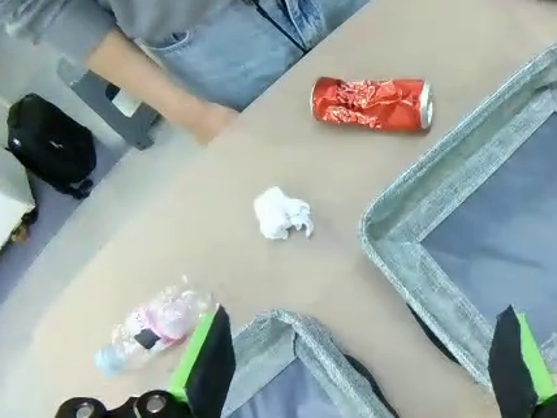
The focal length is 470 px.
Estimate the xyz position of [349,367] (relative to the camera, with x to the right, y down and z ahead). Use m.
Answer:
(0.062, 0.144, 0.411)

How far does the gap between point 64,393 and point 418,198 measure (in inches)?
21.10

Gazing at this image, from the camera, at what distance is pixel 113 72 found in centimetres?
58.2

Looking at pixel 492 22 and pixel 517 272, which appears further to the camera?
pixel 492 22

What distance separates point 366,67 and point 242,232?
24.7cm

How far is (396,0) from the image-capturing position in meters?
0.568

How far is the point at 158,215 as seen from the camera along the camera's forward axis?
0.608 meters

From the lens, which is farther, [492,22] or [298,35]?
[298,35]

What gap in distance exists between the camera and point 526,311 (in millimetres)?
389

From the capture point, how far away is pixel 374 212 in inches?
16.00

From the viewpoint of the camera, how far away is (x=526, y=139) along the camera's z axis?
438 mm

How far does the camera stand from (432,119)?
49.5 centimetres

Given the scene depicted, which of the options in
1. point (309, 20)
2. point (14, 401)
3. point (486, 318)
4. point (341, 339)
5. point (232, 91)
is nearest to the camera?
point (486, 318)

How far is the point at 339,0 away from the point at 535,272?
1.532 feet

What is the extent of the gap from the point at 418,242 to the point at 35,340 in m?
0.572

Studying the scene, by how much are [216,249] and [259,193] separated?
0.083 metres

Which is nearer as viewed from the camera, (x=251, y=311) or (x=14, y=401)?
(x=251, y=311)

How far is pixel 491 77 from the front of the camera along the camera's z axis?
481mm

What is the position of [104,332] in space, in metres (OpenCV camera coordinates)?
(-0.233, 0.162, 0.588)

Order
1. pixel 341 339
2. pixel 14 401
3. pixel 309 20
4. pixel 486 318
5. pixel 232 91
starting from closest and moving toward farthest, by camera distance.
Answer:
pixel 486 318
pixel 341 339
pixel 309 20
pixel 232 91
pixel 14 401

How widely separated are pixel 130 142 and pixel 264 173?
4.598ft

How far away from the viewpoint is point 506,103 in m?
0.413

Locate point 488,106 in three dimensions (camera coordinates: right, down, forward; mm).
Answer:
(189, -94, 394)
